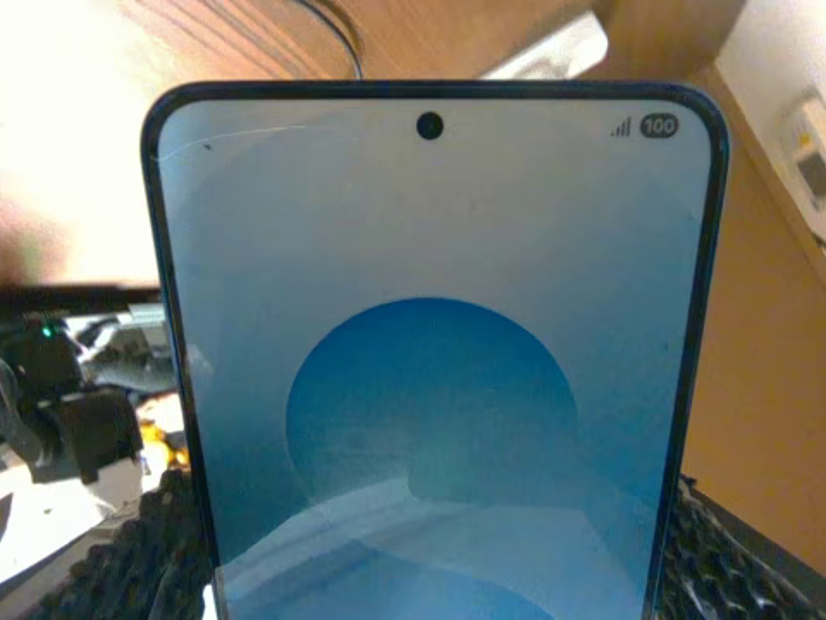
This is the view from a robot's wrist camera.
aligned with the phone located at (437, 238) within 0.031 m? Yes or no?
no
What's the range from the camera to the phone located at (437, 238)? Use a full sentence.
The phone located at (437, 238) lies at roughly 0.075 m from the camera.
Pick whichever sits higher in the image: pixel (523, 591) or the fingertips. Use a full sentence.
The fingertips are higher in the image.
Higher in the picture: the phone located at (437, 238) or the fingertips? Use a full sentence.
The phone located at (437, 238) is higher in the picture.
